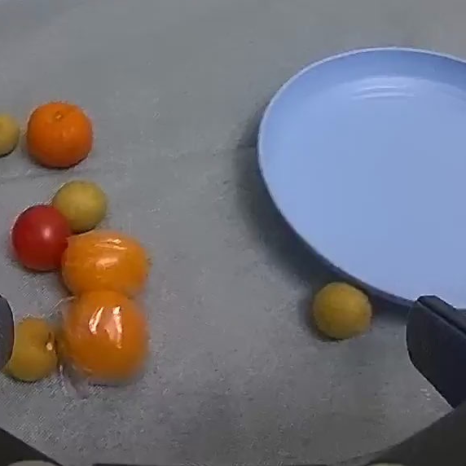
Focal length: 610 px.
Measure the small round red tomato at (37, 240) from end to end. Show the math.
Physical size ≈ 3.5 cm
Endpoints: (27, 268), (51, 206)
Apparent size = sqrt((51 - 27)^2 + (268 - 206)^2) = 66 px
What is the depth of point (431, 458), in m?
0.062
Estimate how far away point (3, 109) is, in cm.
40.0
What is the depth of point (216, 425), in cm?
23.6
